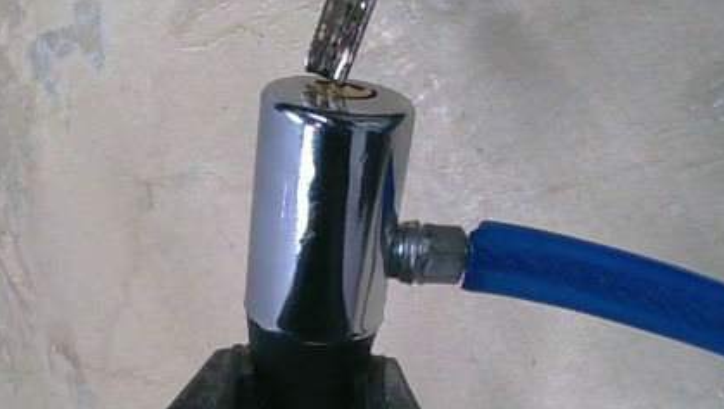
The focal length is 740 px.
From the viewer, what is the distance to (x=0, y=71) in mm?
360

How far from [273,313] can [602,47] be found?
0.432ft

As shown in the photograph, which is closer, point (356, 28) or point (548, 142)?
point (356, 28)

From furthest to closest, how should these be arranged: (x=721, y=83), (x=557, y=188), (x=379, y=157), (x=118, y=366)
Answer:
(x=118, y=366), (x=557, y=188), (x=721, y=83), (x=379, y=157)

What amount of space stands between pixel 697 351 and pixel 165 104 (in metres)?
0.213

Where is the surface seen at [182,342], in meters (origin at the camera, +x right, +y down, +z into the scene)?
(-0.076, 0.058, 0.309)

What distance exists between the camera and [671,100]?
0.650ft

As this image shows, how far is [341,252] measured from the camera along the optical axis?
11.6cm

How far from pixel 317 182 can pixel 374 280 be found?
2.0 centimetres

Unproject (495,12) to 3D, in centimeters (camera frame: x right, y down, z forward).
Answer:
(3.9, -5.6, 22.3)

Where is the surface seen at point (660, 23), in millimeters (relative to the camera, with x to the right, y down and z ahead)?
(78, -47, 198)

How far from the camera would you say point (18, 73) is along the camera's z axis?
1.159ft

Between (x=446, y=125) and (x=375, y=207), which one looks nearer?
(x=375, y=207)

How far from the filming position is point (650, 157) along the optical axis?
0.663 feet

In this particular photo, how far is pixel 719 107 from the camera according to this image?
0.631 feet

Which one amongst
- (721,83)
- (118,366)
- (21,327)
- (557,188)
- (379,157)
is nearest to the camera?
(379,157)

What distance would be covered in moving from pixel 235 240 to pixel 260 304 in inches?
6.53

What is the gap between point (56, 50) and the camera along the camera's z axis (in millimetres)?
335

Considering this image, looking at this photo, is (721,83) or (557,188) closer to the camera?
(721,83)

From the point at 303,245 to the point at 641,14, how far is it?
131 mm

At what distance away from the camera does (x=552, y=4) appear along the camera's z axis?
0.214 m

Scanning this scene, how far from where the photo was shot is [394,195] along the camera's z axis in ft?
0.388
